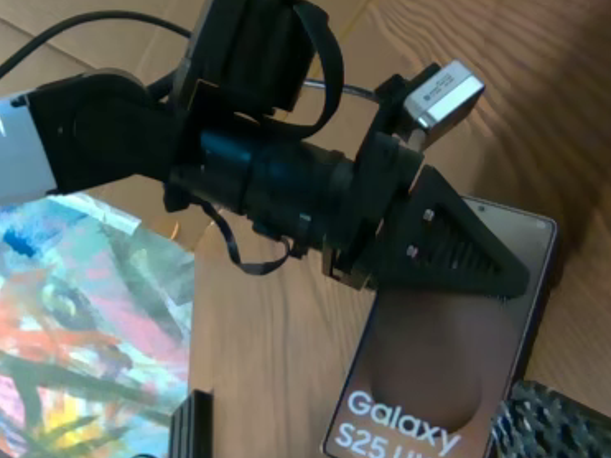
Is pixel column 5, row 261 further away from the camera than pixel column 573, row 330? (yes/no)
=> Yes
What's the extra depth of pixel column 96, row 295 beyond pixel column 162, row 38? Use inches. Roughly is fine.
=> Just about 10 inches.
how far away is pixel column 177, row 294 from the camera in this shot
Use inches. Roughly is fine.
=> The depth is 39 inches.
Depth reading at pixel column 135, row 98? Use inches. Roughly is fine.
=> It's 10 inches away.
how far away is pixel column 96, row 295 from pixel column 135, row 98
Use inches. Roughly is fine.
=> Estimated: 32 inches.
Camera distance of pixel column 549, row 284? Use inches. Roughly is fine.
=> 12 inches from the camera.
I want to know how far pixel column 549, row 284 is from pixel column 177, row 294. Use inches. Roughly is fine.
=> 31 inches or so.
